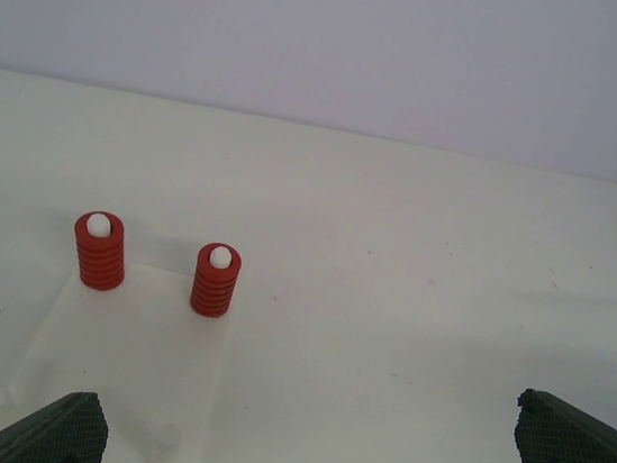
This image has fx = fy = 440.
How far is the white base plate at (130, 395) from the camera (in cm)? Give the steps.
Actual size ≈ 12.2 cm
Opposite edges: (23, 360), (212, 404)
Apparent size = √((212 - 23)² + (404 - 360)²) = 194 px
Distance = focal length × actual size / apparent size = 440 × 12.2 / 194 = 27.7 cm
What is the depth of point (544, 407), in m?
0.084
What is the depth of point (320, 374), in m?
0.337
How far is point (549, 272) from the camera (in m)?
0.504
